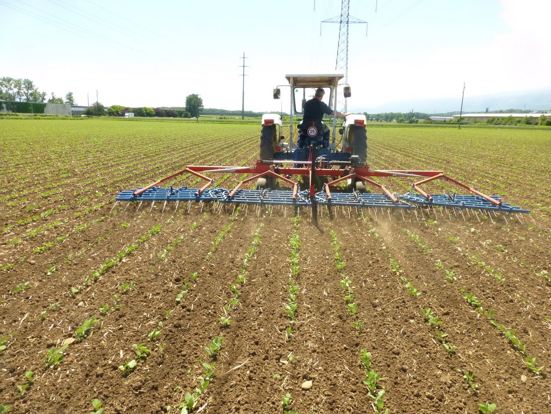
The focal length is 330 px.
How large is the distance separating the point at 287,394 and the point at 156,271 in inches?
82.4

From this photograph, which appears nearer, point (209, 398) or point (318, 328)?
point (209, 398)

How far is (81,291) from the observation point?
320cm

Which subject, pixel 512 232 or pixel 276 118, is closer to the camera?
pixel 512 232

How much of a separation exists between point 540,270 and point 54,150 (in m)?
15.7

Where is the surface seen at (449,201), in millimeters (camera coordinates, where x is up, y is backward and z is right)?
(88, -5113, 2735)

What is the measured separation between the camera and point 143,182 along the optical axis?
802 centimetres

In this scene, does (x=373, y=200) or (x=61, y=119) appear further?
(x=61, y=119)

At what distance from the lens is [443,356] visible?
96.3 inches

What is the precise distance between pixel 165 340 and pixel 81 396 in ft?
2.10

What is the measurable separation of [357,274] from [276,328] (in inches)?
49.4

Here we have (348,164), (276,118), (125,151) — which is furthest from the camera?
(125,151)

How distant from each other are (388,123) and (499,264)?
61.5 meters

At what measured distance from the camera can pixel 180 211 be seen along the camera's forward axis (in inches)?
208

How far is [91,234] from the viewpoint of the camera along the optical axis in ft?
15.0

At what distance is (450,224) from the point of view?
4.92 meters

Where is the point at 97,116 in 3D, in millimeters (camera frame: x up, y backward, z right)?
(19441, -69688, -38099)

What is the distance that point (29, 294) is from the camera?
3.14 metres

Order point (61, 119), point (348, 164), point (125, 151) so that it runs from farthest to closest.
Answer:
1. point (61, 119)
2. point (125, 151)
3. point (348, 164)

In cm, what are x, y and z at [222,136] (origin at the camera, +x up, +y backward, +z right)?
(519, -2409, -393)

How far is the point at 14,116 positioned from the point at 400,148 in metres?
54.7

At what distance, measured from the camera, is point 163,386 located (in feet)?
7.14

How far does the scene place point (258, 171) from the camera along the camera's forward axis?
6.04 m
